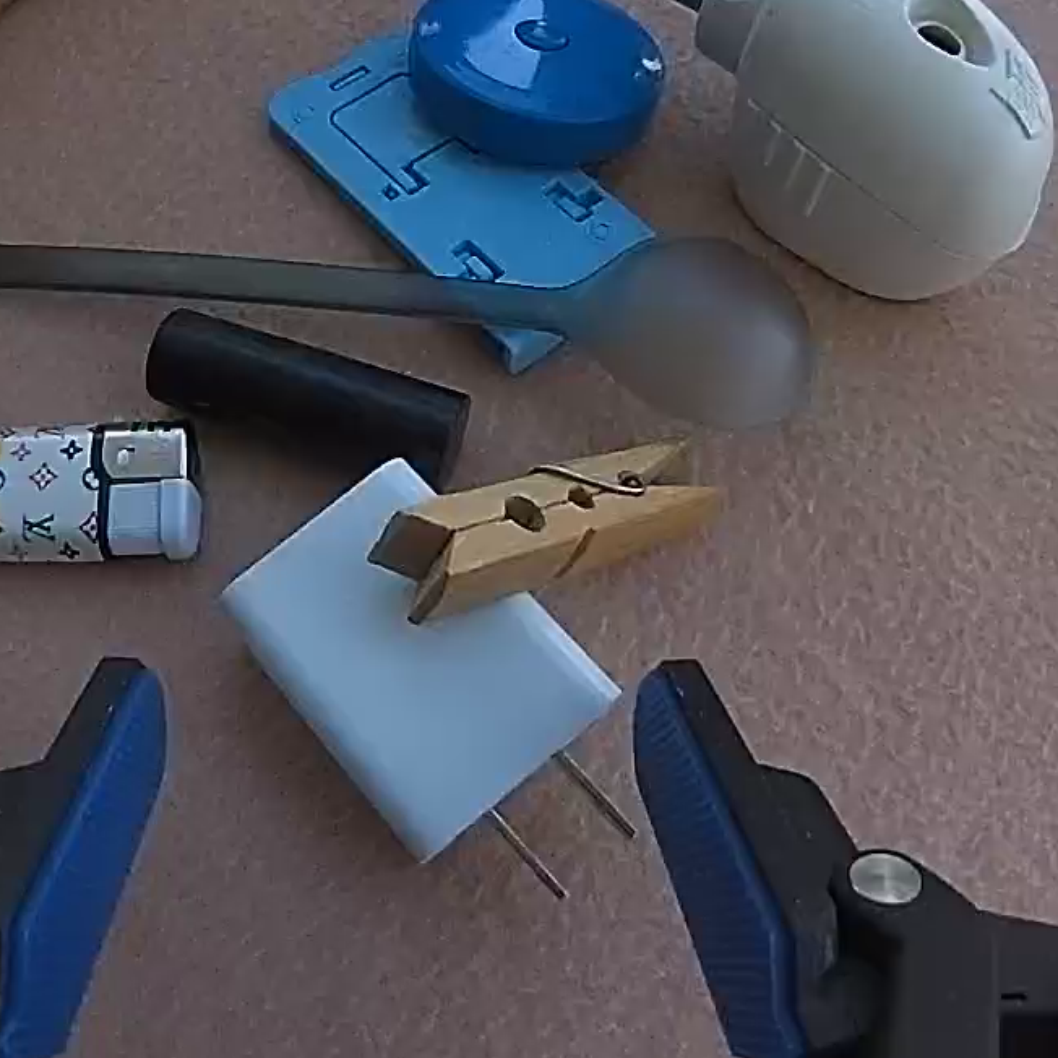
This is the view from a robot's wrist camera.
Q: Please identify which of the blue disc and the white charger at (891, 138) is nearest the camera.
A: the white charger
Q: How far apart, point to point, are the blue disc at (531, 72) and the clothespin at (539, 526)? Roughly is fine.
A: 9cm
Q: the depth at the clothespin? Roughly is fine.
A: 13cm
